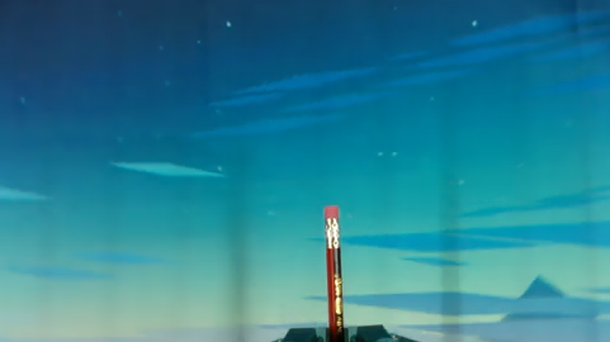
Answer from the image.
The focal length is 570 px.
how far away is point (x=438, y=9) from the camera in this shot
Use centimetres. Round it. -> 34 cm
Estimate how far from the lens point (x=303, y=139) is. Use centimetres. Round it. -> 34 cm
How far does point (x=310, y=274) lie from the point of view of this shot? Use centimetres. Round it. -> 34 cm
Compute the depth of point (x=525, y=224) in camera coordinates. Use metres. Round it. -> 0.33 m
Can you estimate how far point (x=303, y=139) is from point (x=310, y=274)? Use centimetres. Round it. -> 8 cm
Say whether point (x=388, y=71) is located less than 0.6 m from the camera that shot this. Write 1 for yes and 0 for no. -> 1
